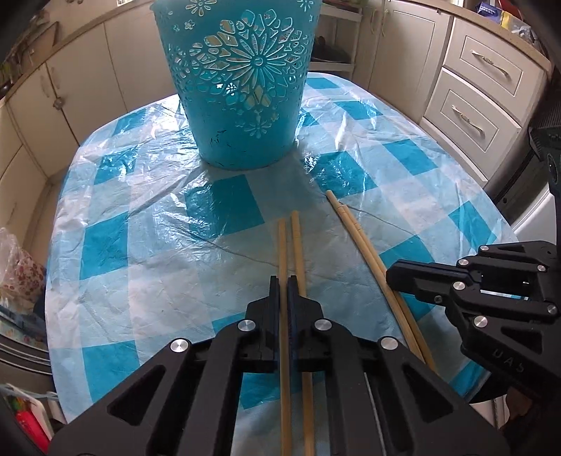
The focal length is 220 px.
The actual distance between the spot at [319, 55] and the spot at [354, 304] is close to 105 cm.
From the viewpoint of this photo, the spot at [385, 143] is 22 cm away.
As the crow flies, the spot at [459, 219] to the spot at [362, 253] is 13 cm.
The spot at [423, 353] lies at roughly 10 cm from the camera.
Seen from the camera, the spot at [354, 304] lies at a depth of 12 cm.
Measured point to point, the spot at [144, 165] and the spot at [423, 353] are 29 cm apart.
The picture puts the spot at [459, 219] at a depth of 16 cm.
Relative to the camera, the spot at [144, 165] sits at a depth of 19 cm.
